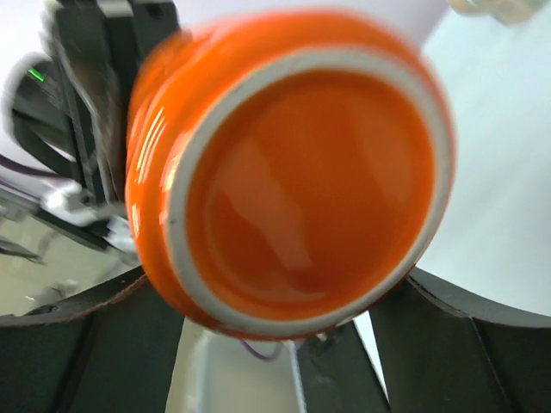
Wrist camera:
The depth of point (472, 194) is 37 cm.
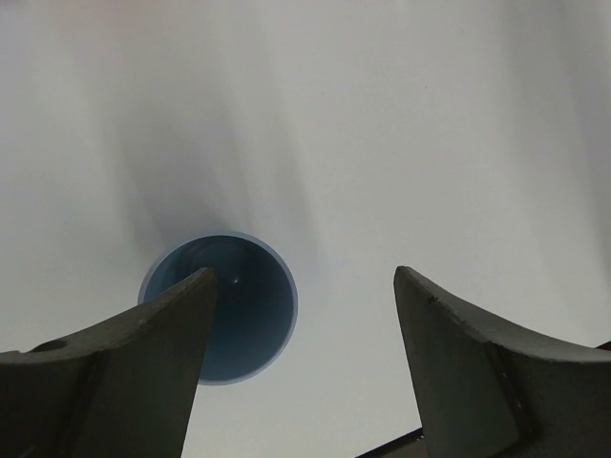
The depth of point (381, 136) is 31 cm.
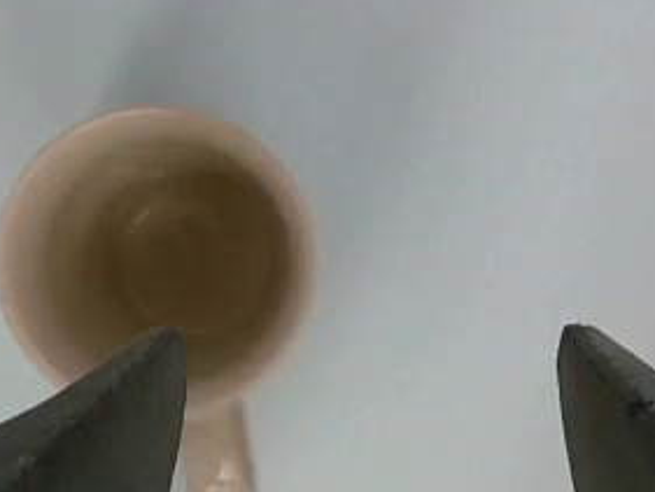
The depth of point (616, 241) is 40 cm.
